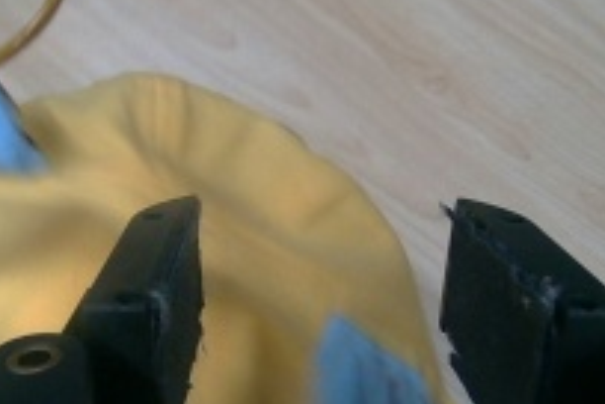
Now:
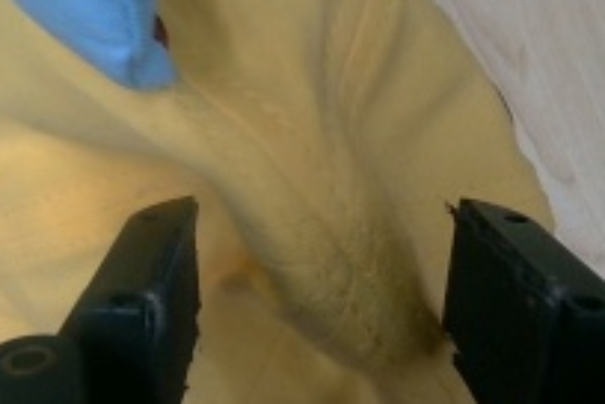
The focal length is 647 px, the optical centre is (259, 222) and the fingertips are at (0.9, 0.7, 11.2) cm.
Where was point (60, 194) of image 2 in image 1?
[27, 304]
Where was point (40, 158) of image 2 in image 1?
[4, 293]
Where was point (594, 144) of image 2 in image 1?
[446, 183]
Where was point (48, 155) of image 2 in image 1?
[8, 287]
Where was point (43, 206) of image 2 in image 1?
[17, 319]
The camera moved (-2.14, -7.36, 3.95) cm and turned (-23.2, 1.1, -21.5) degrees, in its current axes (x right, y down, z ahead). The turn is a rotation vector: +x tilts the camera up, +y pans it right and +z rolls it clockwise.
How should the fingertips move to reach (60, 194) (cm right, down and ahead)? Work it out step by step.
Match in image 1: (27, 304)
Lens distortion: small
Without the rotation = (27, 304) rotated by (23.2, -1.1, 21.5) degrees = (35, -59)
Disparity in y = -59 - 194 = -253 px
Pixels from centre = -59 - 222 = -281 px
Depth = (focal length * move down - pixels from centre * move ahead) / disparity = (647 * (-7.36) - (-281) * 3.95) / (-253) = (-4761.92 - (-1109.95)) / (-253) = -3651.97 / (-253) = 14.4 cm
Right of the camera = (x - centre x) * depth / focal length = (60 - 259) * 14.4 / 647 = -4.4 cm
Down from the camera = (y - centre y) * depth / focal length = (194 - 222) * 14.4 / 647 = -0.6 cm
From the fingertips = (right, down, depth) - fingertips = (-4.4, -0.6, 14.4) - (0.9, 0.7, 11.2) = (-5.3, -1.3, 3.2) cm
Would closing now pinch that exact spot? no
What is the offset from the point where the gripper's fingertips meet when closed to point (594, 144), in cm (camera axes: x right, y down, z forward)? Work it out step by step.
Match in image 1: (446, 183)
Lens distortion: small
Without the rotation = (446, 183) rotated by (23.2, -1.1, 21.5) degrees = (502, -14)
Disparity in y = -14 - 144 = -158 px
Pixels from centre = -14 - 222 = -236 px
Depth = (focal length * move down - pixels from centre * move ahead) / disparity = (647 * (-7.36) - (-236) * 3.95) / (-158) = (-4761.92 - (-932.2)) / (-158) = -3829.72 / (-158) = 24.2 cm
Right of the camera = (x - centre x) * depth / focal length = (594 - 259) * 24.2 / 647 = 12.5 cm
Down from the camera = (y - centre y) * depth / focal length = (144 - 222) * 24.2 / 647 = -2.9 cm
From the fingertips = (right, down, depth) - fingertips = (12.5, -2.9, 24.2) - (0.9, 0.7, 11.2) = (11.6, -3.6, 13.0) cm
Would closing now pinch that exact spot? no
